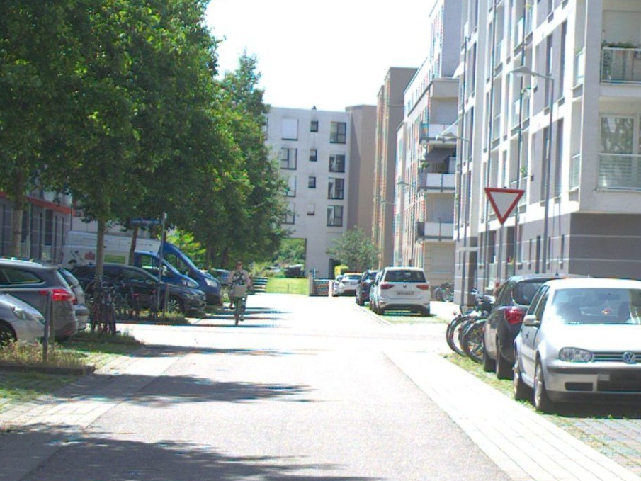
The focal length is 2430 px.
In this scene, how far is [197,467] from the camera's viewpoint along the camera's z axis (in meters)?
18.2

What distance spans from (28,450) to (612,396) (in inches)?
306

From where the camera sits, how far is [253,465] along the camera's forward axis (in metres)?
18.5

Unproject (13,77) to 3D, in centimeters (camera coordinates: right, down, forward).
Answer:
(-402, -212, 3196)

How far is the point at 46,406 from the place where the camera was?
1001 inches

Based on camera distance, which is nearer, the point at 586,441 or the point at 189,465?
the point at 189,465

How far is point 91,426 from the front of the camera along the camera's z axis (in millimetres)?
22095

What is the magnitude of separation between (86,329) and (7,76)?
5.93 m

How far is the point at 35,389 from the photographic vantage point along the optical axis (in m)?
27.7

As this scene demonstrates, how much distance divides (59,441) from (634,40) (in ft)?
150

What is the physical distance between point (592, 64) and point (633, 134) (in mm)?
2230

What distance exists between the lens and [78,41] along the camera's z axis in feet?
112

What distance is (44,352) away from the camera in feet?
111

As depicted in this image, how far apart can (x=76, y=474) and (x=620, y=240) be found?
48883 mm

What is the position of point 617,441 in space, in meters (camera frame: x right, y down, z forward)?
(2.61, 1.75, 21.23)

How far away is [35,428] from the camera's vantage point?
871 inches

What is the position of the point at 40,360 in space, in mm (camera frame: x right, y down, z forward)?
(-3857, 1638, 33419)

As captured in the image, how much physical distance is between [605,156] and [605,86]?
183 cm

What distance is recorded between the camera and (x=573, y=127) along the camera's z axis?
233 feet
